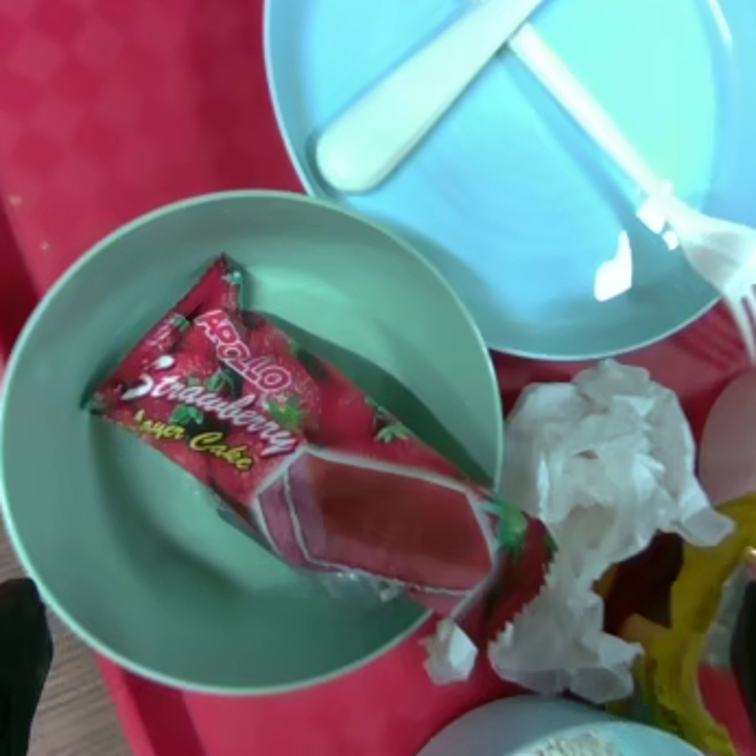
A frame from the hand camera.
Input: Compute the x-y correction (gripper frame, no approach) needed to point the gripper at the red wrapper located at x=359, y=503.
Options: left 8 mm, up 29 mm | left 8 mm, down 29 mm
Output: left 8 mm, down 29 mm
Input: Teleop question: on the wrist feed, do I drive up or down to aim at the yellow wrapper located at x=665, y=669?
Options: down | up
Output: down
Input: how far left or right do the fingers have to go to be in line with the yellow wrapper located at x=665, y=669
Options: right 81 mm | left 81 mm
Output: right 81 mm
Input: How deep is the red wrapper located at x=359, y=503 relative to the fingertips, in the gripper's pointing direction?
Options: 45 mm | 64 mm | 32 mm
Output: 64 mm
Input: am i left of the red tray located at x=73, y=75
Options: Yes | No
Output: No
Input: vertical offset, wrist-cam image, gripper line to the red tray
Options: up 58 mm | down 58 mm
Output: up 58 mm
